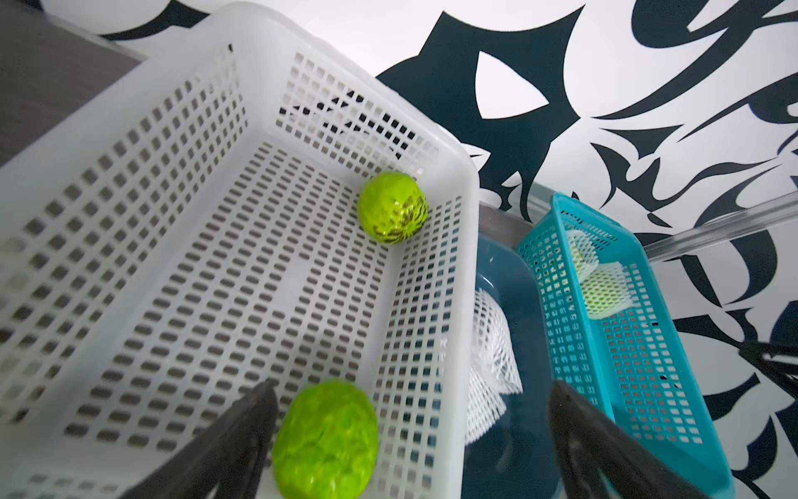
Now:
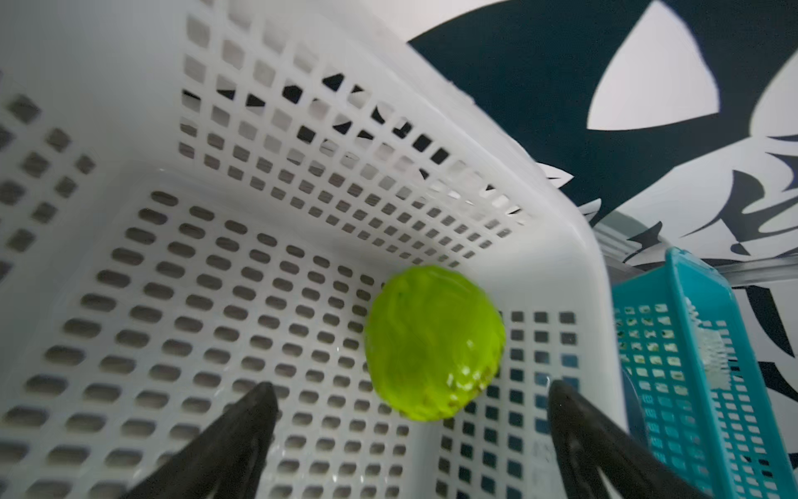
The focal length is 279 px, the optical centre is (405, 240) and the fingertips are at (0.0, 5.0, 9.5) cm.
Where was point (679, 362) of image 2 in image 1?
[565, 273]
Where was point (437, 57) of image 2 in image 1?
[393, 84]
